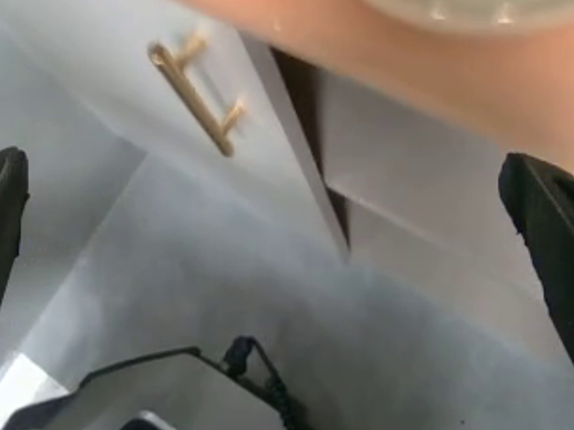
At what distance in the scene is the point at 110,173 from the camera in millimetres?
1057

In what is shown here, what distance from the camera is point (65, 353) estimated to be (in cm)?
110.6

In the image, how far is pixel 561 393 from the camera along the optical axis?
36.01 inches

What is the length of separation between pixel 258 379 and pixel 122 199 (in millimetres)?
456

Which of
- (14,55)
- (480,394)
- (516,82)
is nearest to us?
(516,82)

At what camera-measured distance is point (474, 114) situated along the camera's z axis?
0.25 metres

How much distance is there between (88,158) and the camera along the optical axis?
0.99 metres

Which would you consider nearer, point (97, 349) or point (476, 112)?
point (476, 112)

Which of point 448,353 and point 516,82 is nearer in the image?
point 516,82

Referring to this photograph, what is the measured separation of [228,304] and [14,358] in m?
0.43

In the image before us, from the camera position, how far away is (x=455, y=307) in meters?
0.96

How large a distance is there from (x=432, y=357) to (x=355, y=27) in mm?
770

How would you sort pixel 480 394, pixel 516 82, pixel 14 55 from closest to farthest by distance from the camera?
pixel 516 82
pixel 14 55
pixel 480 394

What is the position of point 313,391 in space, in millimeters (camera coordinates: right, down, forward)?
(37, 272, 985)

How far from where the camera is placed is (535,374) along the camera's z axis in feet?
3.04

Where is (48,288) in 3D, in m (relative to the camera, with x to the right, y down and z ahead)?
(-0.436, 0.134, 1.092)

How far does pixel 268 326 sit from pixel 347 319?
0.13 meters

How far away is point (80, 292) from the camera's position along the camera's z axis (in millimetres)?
1113

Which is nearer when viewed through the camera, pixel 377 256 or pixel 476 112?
pixel 476 112

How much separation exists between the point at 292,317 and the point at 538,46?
801 mm

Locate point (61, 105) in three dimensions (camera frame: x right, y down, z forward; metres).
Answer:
(-0.333, -0.162, 0.873)

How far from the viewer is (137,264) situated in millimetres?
1093

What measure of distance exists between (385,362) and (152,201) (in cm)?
48.2
